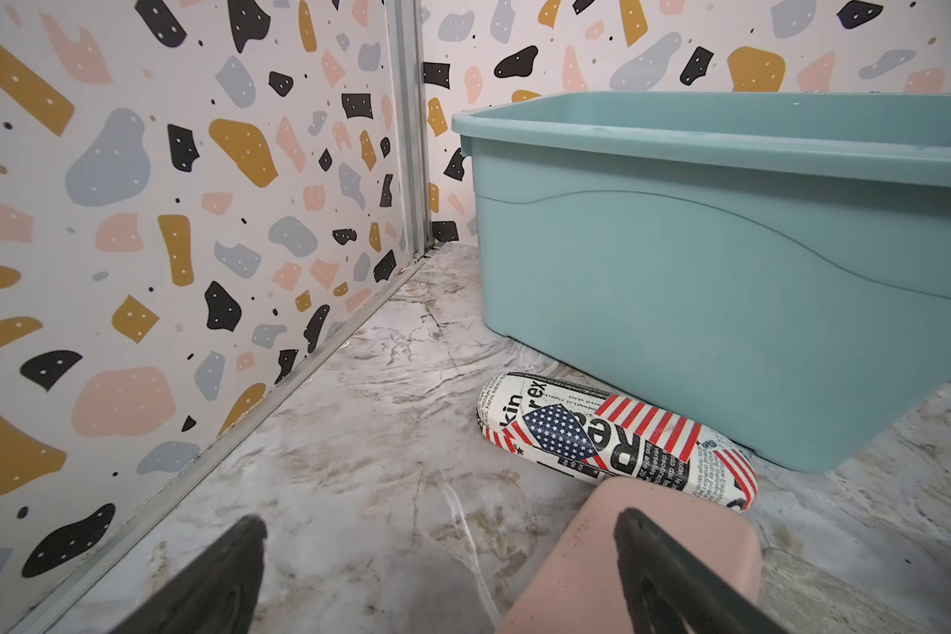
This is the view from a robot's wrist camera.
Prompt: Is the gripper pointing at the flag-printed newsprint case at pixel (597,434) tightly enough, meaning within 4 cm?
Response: no

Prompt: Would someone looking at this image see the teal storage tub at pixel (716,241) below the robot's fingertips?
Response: no

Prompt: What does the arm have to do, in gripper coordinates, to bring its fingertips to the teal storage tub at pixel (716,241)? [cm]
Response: right: 15 cm / up: 4 cm / forward: 12 cm

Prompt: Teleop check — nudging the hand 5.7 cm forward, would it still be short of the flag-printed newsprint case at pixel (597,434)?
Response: yes

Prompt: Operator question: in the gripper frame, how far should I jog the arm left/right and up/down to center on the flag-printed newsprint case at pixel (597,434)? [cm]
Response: right: 9 cm / down: 6 cm

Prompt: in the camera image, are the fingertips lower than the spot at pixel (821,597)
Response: no

